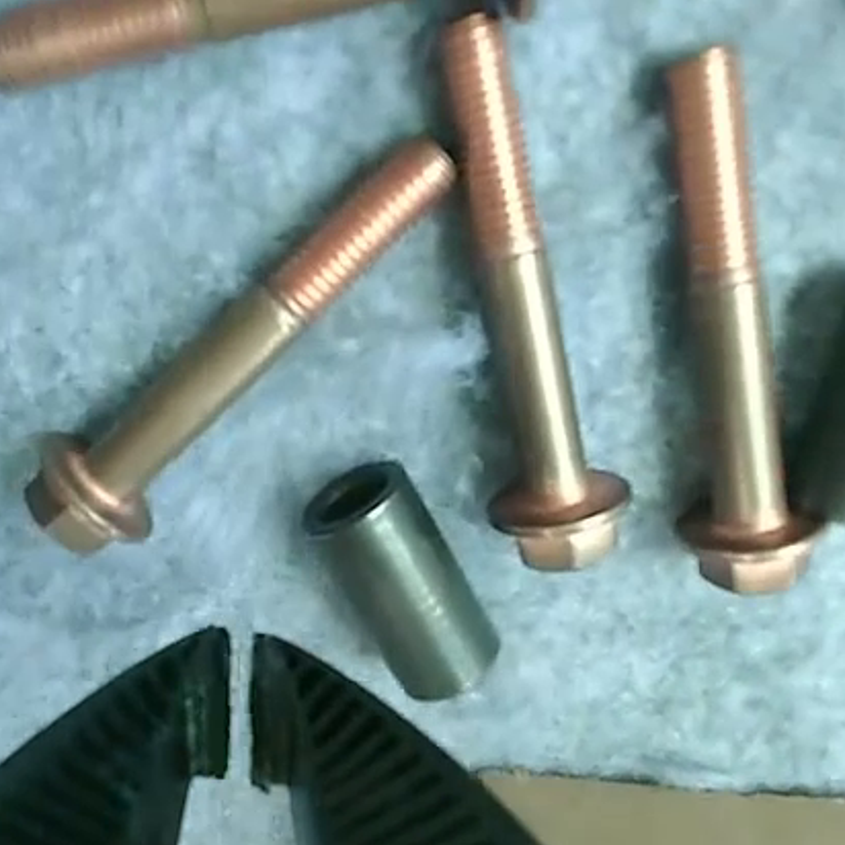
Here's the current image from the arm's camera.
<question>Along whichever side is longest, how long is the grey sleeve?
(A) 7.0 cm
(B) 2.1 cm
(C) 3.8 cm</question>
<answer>C</answer>
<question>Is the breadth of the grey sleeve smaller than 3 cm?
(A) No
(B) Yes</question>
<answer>B</answer>
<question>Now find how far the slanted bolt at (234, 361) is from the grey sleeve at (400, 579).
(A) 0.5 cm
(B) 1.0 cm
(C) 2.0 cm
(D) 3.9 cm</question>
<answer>D</answer>
